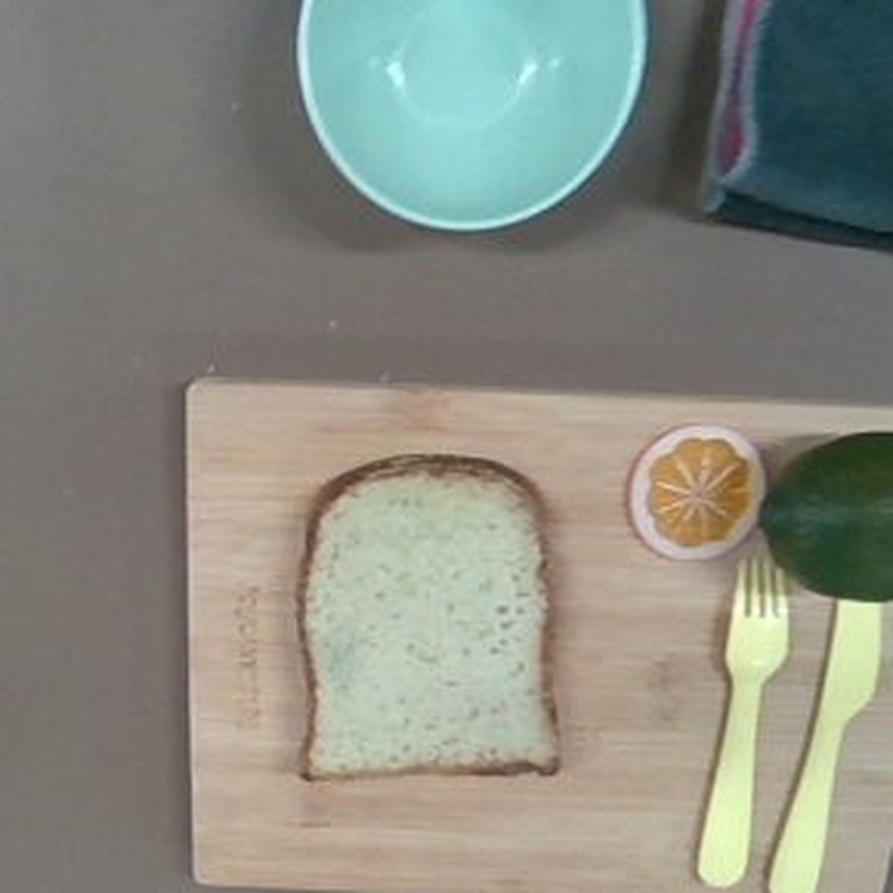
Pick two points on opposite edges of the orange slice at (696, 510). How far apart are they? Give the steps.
True size ≈ 5.5 cm
Edges: (696, 427), (696, 557)
Size in pixels = 557 - 427 = 130 px
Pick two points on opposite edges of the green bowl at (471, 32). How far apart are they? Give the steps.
True size ≈ 12.1 cm
Edges: (298, 54), (644, 54)
Size in pixels = 644 - 298 = 346 px
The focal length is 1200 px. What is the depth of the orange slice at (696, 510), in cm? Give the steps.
Distance = focal length * true size / size in pixels = 1200 * 5.5 / 130 = 50.8 cm
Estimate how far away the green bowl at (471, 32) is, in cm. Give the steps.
Distance = focal length * true size / size in pixels = 1200 * 12.1 / 346 = 42.0 cm
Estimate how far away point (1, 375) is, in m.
0.510
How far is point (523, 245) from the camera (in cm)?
48.7
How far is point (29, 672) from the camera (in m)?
0.554
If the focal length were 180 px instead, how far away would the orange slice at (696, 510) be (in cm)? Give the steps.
Distance = focal length * true size / size in pixels = 180 * 5.5 / 130 = 7.6 cm
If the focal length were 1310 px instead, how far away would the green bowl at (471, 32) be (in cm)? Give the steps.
Distance = focal length * true size / size in pixels = 1310 * 12.1 / 346 = 45.8 cm
